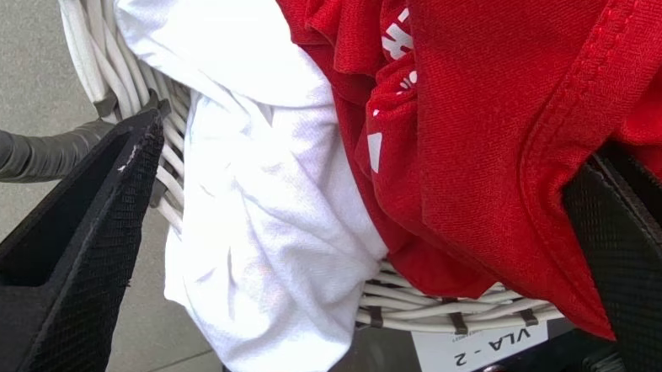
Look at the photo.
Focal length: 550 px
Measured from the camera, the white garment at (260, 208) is 20.7 cm away.
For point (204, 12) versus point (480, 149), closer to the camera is point (480, 149).
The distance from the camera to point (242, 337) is 22.9 cm.
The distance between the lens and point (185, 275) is 22.4 cm.
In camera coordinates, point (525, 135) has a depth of 11.6 cm.
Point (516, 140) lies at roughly 11.8 cm from the camera.
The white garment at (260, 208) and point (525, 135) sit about 11.4 cm from each other.
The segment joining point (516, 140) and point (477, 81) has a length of 1.5 cm.
